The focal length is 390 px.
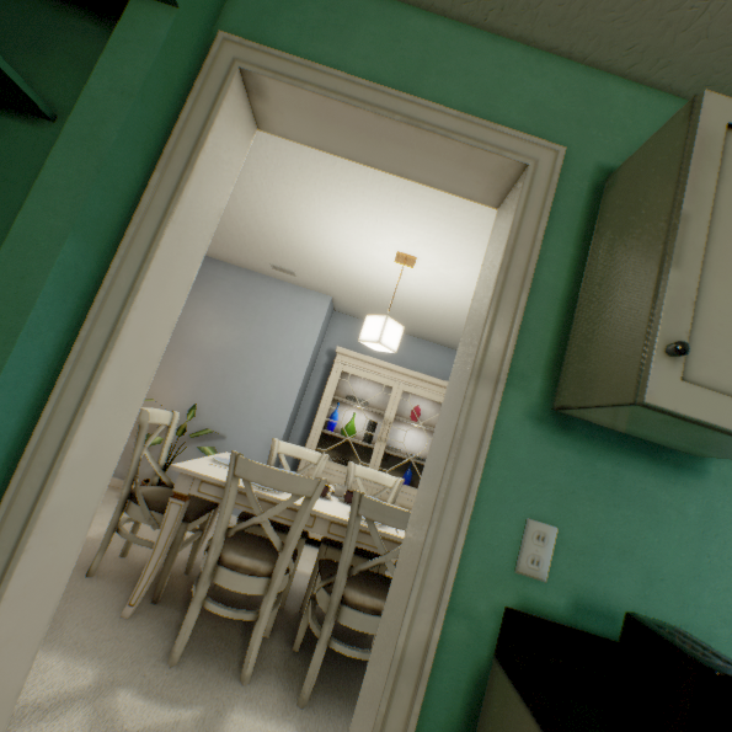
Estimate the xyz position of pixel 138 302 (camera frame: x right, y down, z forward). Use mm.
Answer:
(-575, -163, 1010)

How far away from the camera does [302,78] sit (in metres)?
1.11

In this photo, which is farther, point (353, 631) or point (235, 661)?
point (353, 631)

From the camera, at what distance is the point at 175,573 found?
2.61 meters

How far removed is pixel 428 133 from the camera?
1.11m

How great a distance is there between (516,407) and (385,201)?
1612 millimetres

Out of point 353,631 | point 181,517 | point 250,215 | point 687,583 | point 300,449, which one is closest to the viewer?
point 687,583

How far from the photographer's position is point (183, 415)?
404 cm

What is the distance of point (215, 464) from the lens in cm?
247

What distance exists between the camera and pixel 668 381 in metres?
0.71

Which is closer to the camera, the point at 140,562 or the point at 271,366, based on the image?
the point at 140,562

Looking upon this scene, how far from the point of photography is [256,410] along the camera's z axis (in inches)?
160

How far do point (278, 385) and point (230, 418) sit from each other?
58cm

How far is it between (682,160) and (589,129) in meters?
0.44

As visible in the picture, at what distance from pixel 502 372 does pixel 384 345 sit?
164cm

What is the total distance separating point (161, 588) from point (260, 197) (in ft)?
8.02

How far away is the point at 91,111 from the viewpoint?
3.07 ft

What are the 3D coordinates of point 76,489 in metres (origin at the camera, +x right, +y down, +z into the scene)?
(-0.73, 0.31, 1.02)

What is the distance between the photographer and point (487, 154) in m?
1.11

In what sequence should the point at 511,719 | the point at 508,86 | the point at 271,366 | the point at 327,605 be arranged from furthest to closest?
the point at 271,366 → the point at 327,605 → the point at 508,86 → the point at 511,719

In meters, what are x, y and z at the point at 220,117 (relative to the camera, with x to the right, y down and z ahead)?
(-0.40, -0.69, 1.10)

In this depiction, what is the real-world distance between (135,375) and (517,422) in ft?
3.41

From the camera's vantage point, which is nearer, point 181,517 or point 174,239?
point 174,239
